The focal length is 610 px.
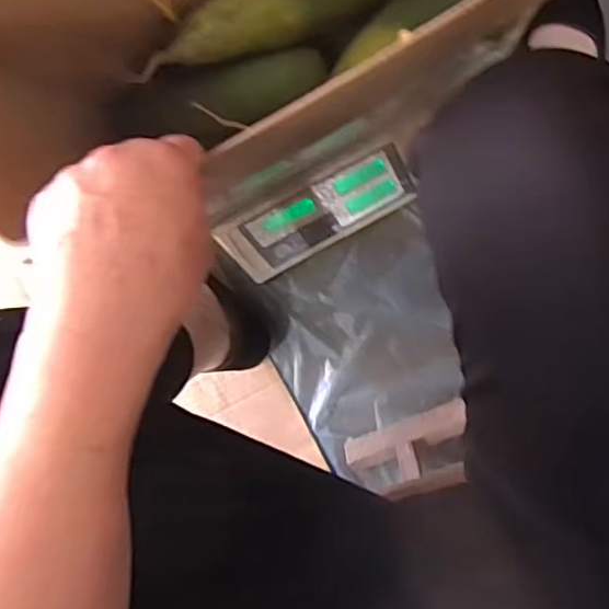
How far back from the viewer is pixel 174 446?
1.579ft

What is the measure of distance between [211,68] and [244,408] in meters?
0.387

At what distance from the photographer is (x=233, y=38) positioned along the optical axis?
0.459 metres

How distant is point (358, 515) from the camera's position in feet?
1.803

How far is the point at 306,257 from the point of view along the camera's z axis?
0.690 metres

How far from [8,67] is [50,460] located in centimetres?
26.6

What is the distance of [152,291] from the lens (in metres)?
0.269

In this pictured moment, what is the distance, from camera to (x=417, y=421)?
2.273 ft

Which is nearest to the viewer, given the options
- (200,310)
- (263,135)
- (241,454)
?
(263,135)

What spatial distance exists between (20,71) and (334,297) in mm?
384

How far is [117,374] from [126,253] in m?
0.048

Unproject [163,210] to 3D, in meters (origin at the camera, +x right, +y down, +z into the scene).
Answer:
(-0.058, -0.041, 0.272)

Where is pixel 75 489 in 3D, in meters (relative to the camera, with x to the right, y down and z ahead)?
(-0.087, 0.070, 0.269)

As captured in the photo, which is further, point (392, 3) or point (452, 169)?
point (392, 3)

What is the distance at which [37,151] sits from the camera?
447mm

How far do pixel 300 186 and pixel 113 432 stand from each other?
0.393m

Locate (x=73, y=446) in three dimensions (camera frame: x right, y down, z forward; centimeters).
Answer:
(-8.6, 5.2, 26.3)

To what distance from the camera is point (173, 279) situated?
10.83 inches

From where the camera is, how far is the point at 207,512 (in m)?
0.493

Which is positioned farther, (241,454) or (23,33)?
(241,454)

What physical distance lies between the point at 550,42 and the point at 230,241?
0.388 m

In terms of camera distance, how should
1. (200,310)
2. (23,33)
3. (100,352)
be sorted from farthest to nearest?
(200,310) > (23,33) > (100,352)

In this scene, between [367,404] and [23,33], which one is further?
[367,404]
